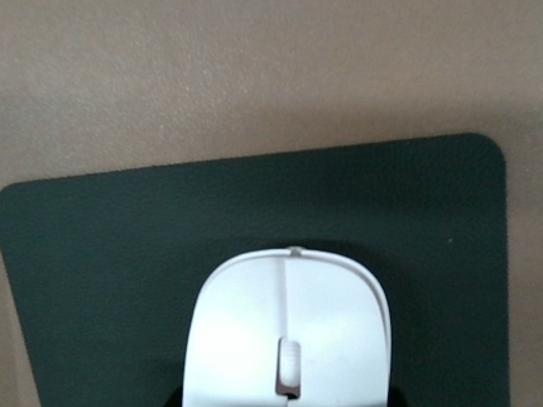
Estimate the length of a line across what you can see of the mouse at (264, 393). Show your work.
True size ≈ 5.7 cm
Endpoints: (183, 393), (387, 393)
Size in the image = 387 − 183 = 204 px
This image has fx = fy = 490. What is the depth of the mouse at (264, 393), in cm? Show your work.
Depth = focal length × true size / size in the image = 490 × 5.7 / 204 = 13.7 cm
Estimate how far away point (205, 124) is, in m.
0.15
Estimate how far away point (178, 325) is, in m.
0.16
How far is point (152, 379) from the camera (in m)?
0.17
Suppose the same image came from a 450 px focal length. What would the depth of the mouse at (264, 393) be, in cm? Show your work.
Depth = focal length × true size / size in the image = 450 × 5.7 / 204 = 12.6 cm
